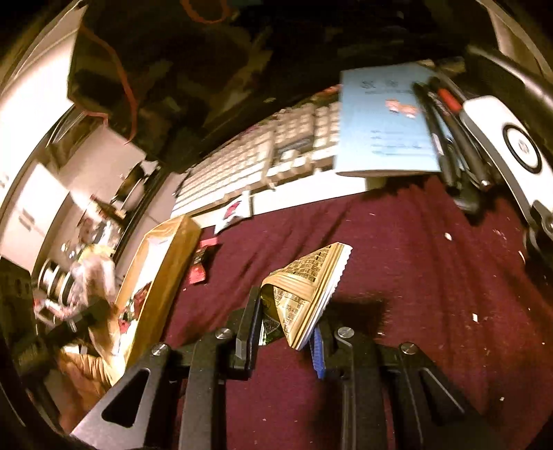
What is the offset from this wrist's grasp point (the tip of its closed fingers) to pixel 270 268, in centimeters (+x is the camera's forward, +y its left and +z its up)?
(6.2, 1.1, 1.0)

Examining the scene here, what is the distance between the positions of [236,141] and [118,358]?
1.674 feet

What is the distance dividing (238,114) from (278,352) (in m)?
0.345

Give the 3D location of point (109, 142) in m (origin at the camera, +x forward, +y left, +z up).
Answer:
(1.147, 1.363, 0.760)

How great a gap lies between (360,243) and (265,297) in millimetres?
82

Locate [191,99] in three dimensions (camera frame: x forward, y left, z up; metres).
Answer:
(0.285, 0.154, 0.238)

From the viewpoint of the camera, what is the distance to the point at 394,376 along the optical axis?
5.8 cm

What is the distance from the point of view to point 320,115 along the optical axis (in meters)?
0.225

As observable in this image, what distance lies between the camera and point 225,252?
0.830 feet

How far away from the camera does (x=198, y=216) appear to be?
1.181 feet

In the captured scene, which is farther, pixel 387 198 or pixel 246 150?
pixel 246 150

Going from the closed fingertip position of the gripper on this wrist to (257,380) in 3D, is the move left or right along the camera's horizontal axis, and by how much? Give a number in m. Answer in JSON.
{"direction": "left", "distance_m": 0.019}

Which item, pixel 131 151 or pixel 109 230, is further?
pixel 131 151

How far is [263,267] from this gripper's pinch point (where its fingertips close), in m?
0.072

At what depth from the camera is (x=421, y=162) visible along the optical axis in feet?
0.407

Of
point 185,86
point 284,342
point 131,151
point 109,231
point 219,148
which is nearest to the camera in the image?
point 284,342

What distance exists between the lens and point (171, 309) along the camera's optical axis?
0.867ft

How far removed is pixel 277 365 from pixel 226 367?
8.3 cm

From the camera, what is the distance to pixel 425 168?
0.121 metres

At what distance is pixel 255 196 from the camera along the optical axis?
0.269m

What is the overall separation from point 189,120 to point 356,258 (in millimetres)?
377

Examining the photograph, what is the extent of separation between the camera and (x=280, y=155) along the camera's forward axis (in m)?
0.249

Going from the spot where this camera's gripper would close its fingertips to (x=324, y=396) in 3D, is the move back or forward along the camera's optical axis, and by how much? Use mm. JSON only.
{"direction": "back", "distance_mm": 27}

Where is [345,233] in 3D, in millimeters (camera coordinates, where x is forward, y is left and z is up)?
(163, -50, 4)

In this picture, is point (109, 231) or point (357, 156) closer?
point (357, 156)

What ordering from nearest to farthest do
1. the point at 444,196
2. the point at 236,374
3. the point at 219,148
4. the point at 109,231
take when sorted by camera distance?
the point at 236,374
the point at 444,196
the point at 219,148
the point at 109,231

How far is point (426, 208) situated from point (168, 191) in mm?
1267
